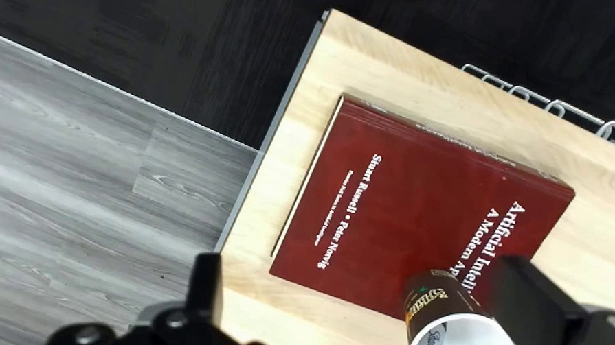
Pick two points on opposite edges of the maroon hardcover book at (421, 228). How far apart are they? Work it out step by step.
Physical span: about 19.8 cm
Endpoints: (387, 314), (457, 139)
Span in the image = sqrt((457 - 387)^2 + (314 - 139)^2) = 188 px
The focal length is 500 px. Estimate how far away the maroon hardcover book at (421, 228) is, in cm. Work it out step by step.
Depth = focal length * physical span / span in the image = 500 * 19.8 / 188 = 52.7 cm
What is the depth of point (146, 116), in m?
1.40
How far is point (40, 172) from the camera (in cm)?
149.0
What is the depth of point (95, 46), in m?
1.33
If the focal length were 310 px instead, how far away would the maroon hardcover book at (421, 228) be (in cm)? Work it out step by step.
Depth = focal length * physical span / span in the image = 310 * 19.8 / 188 = 32.6 cm
